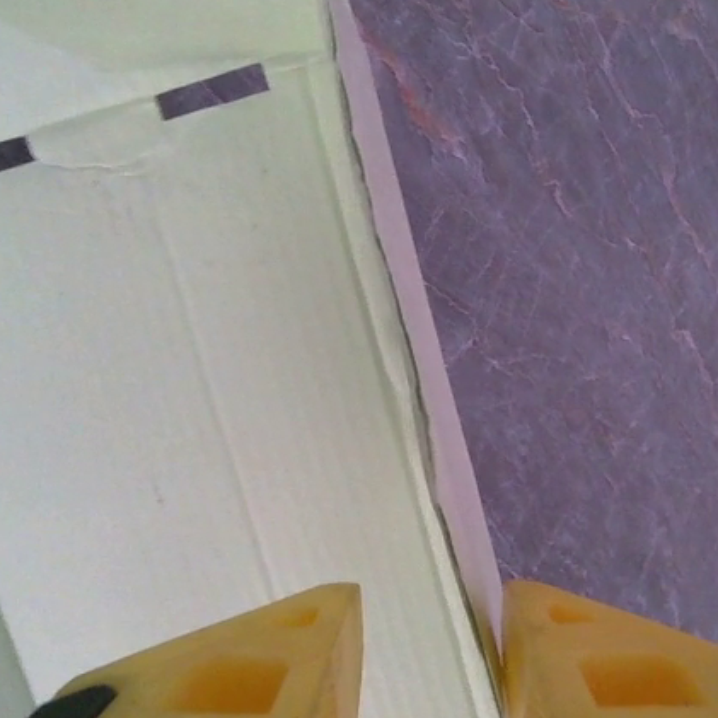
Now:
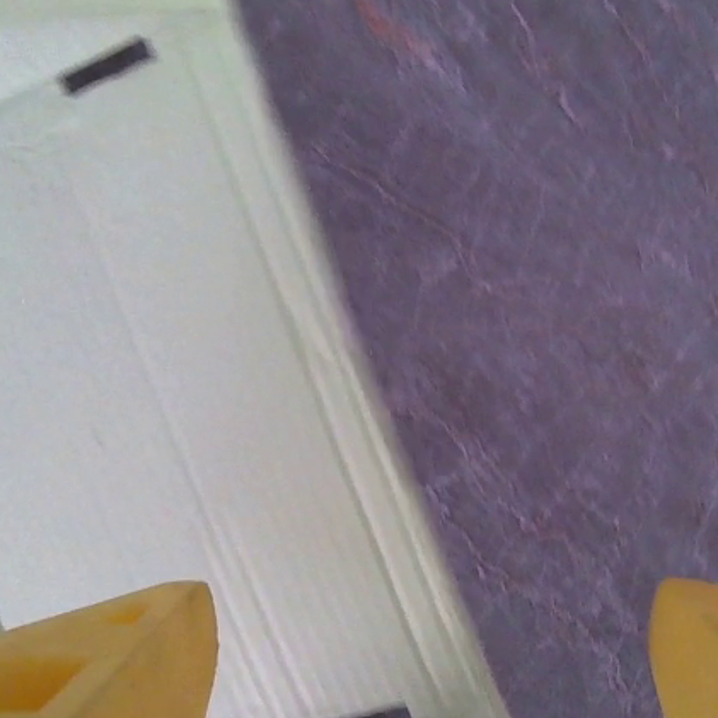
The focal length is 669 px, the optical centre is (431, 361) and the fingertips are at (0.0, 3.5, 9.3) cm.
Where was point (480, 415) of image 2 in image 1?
[487, 483]
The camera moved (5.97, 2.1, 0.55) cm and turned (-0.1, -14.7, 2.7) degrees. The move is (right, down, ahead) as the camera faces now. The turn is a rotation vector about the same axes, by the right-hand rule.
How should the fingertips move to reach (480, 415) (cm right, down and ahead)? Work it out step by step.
Same point in image 1: (487, 483)
Lens distortion: small
Without the rotation = (487, 483) rotated by (0.1, 14.7, -2.7) degrees = (674, 482)
Shift in x = 674 − 480 = 194 px
Pixels from centre = 674 − 431 = 243 px
Depth = (focal length × move right − pixels from centre × move ahead) / shift = (669 × 5.97 − 243 × 0.55) / 194 = (3993.93 − 133.65) / 194 = 3860.28 / 194 = 19.9 cm
Right of the camera = (x − centre x) × depth / focal length = (480 − 431) × 19.9 / 669 = 1.5 cm
Down from the camera = (y − centre y) × depth / focal length = (415 − 361) × 19.9 / 669 = 1.6 cm
From the fingertips = (right, down, depth) − fingertips = (1.5, 1.6, 19.9) − (0.0, 3.5, 9.3) = (1.5, -1.9, 10.6) cm
Is that point where the fingertips would close? no
